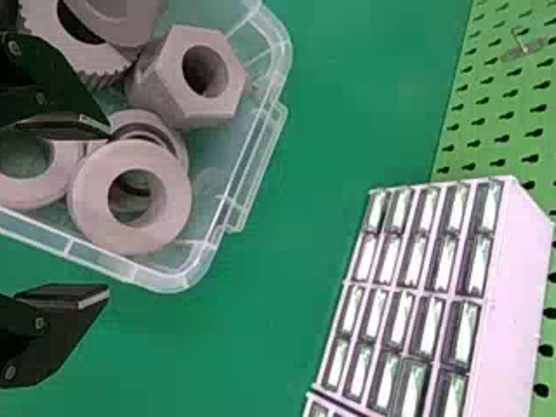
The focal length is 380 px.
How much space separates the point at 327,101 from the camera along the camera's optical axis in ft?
1.971

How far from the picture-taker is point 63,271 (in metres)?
0.366

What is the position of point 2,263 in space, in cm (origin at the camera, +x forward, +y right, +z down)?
(33.7, -25.6, 5.1)

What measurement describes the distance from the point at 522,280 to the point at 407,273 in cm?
13.8

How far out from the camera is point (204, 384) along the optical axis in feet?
1.479

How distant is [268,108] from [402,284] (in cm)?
31.1

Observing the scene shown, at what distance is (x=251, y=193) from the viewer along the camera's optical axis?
1.121ft

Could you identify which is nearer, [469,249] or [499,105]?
[469,249]

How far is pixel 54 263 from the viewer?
0.363 m

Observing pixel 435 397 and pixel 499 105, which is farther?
pixel 499 105

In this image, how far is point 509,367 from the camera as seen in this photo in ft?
1.466

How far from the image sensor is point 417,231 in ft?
1.751

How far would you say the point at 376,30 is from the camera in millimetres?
682

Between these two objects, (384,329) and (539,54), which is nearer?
(384,329)

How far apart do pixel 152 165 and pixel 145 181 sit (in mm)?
50

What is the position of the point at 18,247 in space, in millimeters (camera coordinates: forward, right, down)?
(346, -247, 37)

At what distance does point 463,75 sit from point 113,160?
783 mm
